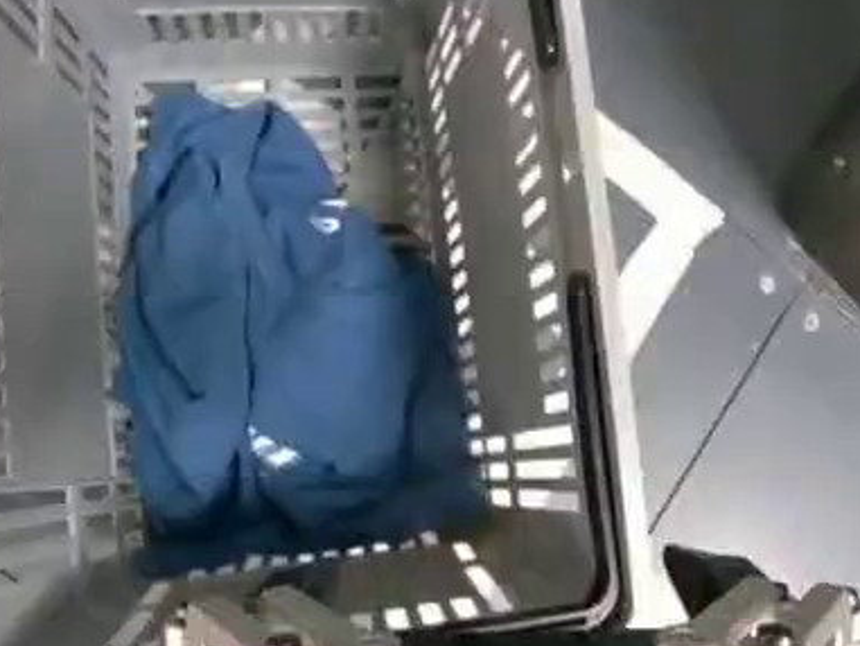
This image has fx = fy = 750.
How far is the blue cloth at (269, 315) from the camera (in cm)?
49.8
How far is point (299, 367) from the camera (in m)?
0.482
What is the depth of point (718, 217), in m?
0.604
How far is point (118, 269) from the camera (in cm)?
52.4
